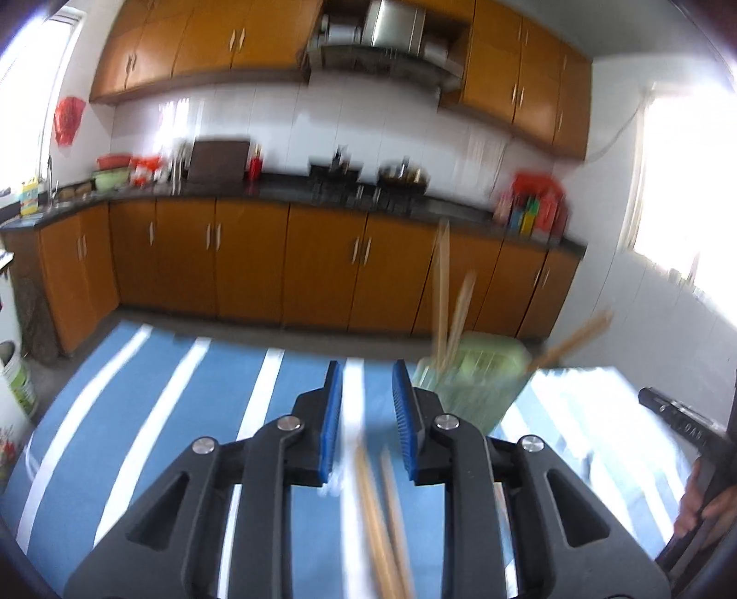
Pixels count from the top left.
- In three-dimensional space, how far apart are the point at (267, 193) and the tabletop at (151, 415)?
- approximately 1244 millimeters
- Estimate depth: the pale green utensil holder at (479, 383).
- approximately 266 millimeters
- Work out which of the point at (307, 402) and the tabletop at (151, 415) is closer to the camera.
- the point at (307, 402)
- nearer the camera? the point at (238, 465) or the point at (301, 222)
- the point at (238, 465)
